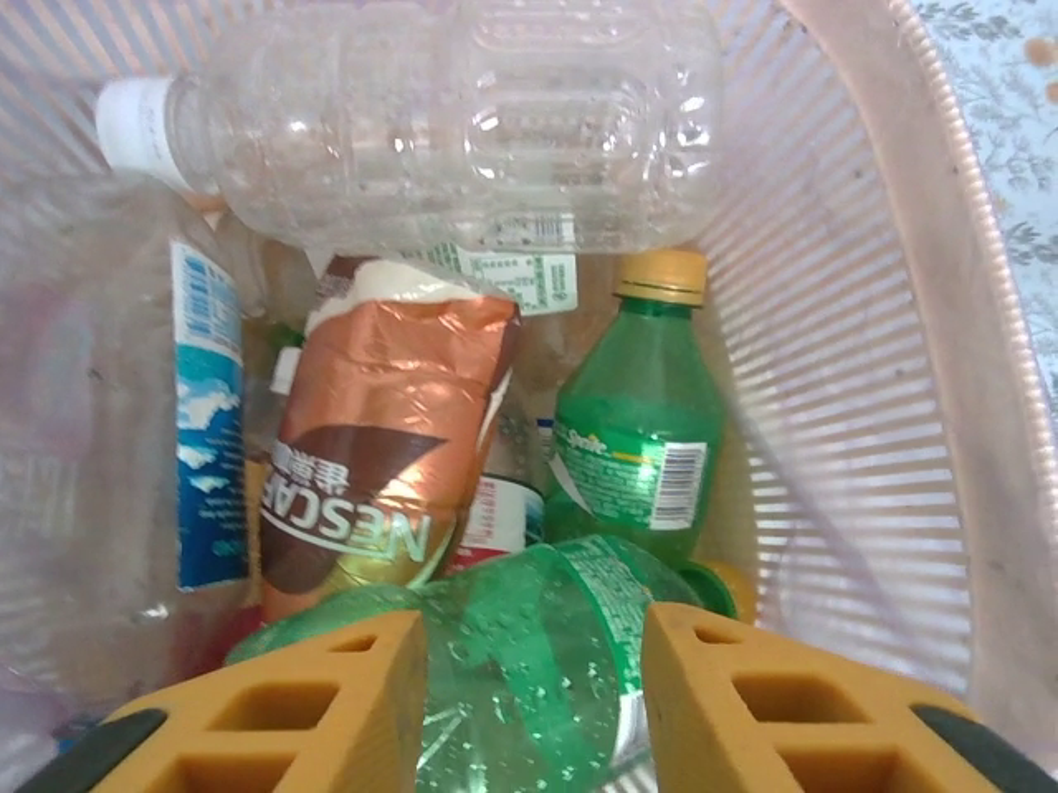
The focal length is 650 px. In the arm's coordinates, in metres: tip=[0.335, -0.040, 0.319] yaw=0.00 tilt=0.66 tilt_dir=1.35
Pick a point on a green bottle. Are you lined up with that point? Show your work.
Green bottle: pixel (513, 702)
Spot straight below the gripper: (487, 594)
Error right in the picture ≈ 0.004 m
Error up in the picture ≈ -0.022 m
Picture right, in the arm's axes = (cos(yaw), sin(yaw)) = (cos(0.00), sin(0.00)) = (1.000, 0.000)
Picture up, in the arm's axes = (-sin(yaw), cos(yaw)) = (0.000, 1.000)
Move = error right × picture right + error up × picture up = 0.004 × (1.000, 0.000) + (-0.022) × (0.000, 1.000) = (0.004, -0.022) m
Target = tip + move = (0.335, -0.040) + (0.004, -0.022) = (0.339, -0.062) m
Length of the move = √(0.004² + (-0.022)²) = 0.022 m
Lined up (within 0.02 m)? 0.022 ≥ 0.02, so no
